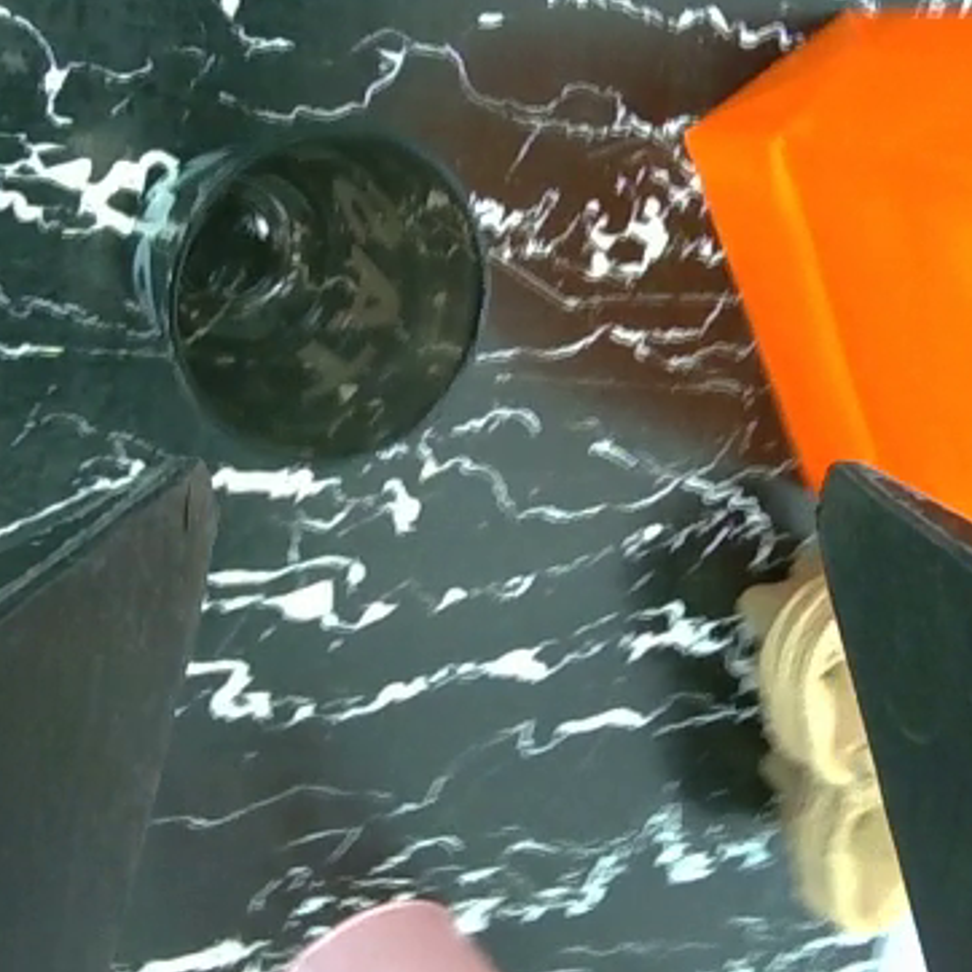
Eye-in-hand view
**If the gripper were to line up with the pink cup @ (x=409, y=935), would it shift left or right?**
left

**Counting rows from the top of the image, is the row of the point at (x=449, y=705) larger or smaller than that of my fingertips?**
larger

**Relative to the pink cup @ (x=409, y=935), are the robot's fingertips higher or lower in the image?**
higher

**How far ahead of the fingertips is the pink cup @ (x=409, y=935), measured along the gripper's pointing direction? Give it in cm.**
0.9

